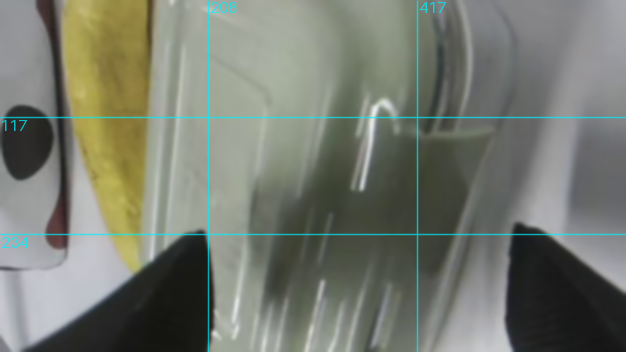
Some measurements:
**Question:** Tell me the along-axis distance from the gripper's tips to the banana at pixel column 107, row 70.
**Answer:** 17.0 centimeters

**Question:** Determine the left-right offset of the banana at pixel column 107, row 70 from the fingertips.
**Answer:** Left by 12.0 centimeters

